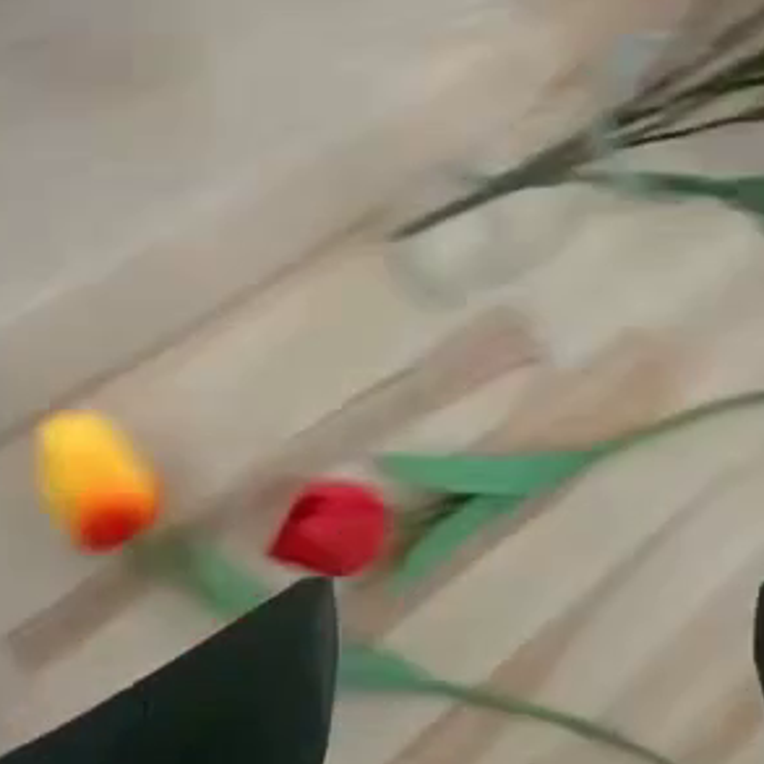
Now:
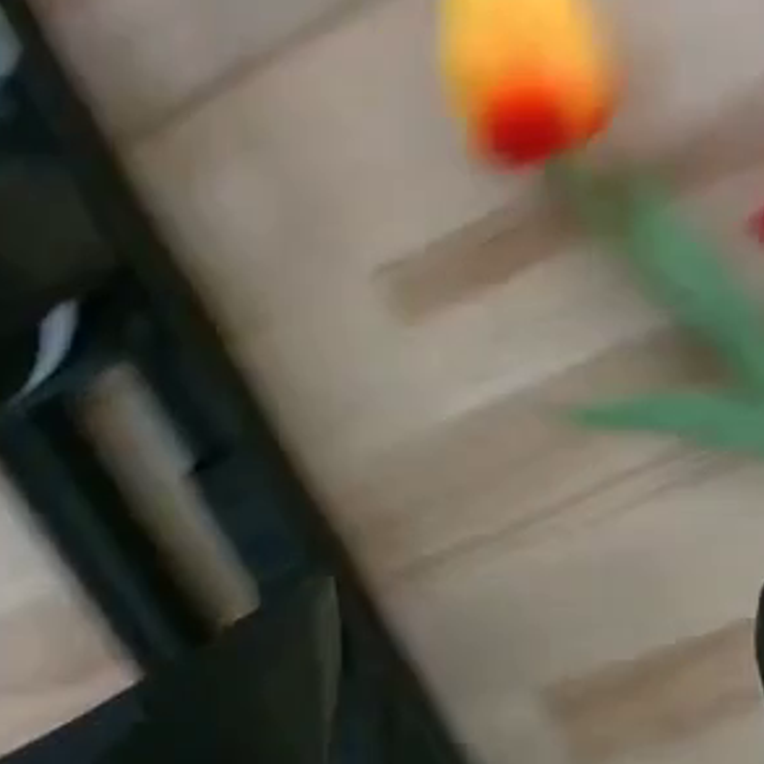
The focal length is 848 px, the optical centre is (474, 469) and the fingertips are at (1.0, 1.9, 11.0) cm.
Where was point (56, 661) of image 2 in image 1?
out of view
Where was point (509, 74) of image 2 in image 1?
[96, 491]
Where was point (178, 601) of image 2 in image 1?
out of view
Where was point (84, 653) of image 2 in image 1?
out of view
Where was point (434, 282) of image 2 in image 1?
[56, 634]
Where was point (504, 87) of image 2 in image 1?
[94, 500]
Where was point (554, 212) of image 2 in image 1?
[134, 570]
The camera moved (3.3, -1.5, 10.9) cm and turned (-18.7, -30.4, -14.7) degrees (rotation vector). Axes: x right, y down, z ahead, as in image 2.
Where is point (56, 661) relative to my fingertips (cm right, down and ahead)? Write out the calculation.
Match in image 1: out of view, so can't triangulate
Estimated depth ~ 26.0 cm
Right of the camera = (x - centre x) * depth / focal length = (56 - 474) * 26.0 / 848 = -12.8 cm
Down from the camera = (y - centre y) * depth / focal length = (661 - 469) * 26.0 / 848 = 5.9 cm
Offset = (right, down, depth) - fingertips = (-12.8, 5.9, 26.0) - (1.0, 1.9, 11.0) = (-13.8, 4.0, 15.0) cm
Would closing now pinch that exact spot? no
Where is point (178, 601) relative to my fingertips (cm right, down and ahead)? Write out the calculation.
Match in image 1: out of view, so can't triangulate
Estimated depth ~ 24.0 cm
Right of the camera = (x - centre x) * depth / focal length = (178 - 474) * 24.0 / 848 = -8.4 cm
Down from the camera = (y - centre y) * depth / focal length = (601 - 469) * 24.0 / 848 = 3.7 cm
Offset = (right, down, depth) - fingertips = (-8.4, 3.7, 24.0) - (1.0, 1.9, 11.0) = (-9.4, 1.8, 13.0) cm
Would closing now pinch that exact spot? no
